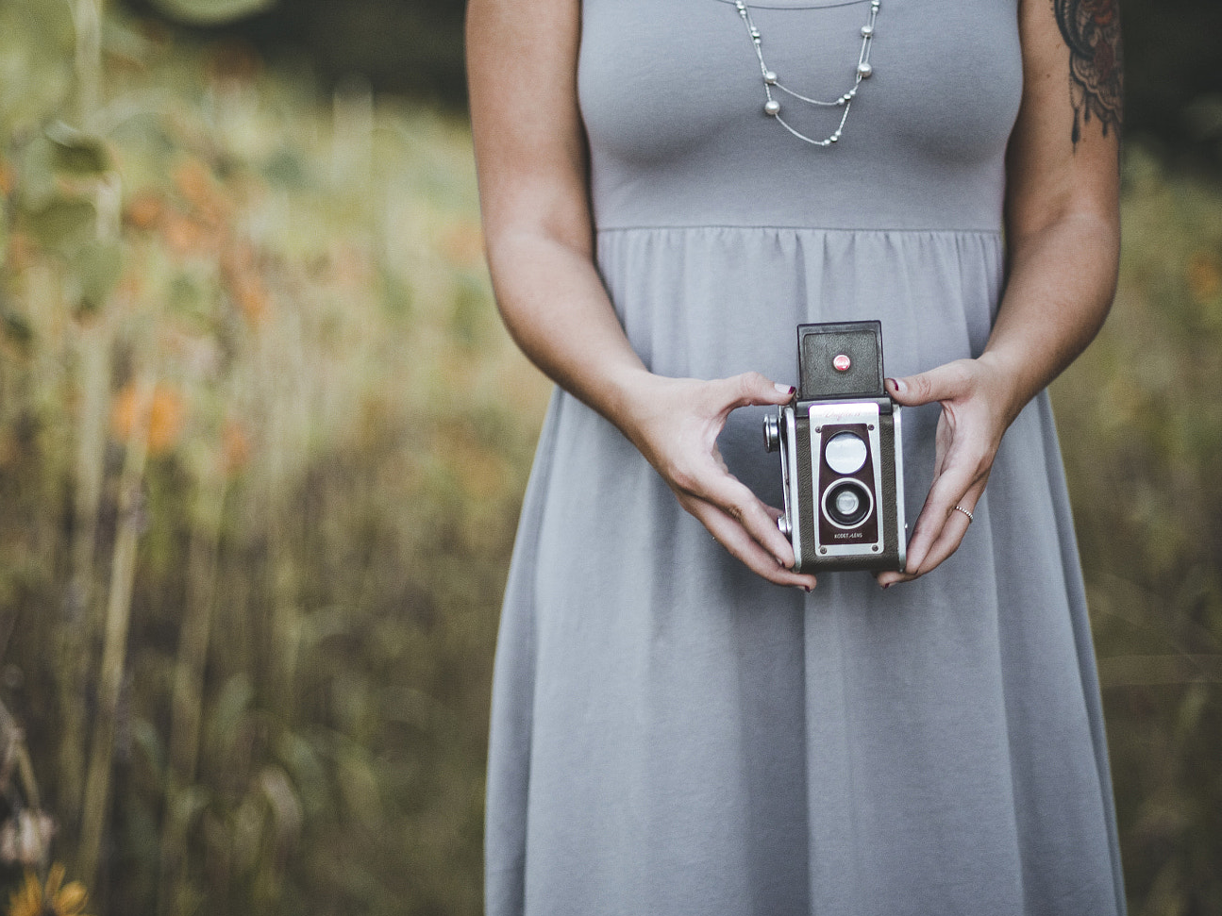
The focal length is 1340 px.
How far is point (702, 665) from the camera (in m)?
1.069
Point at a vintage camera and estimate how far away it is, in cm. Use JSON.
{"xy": [841, 455], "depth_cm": 94.3}
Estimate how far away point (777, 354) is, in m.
1.090
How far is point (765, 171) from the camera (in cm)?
108.5
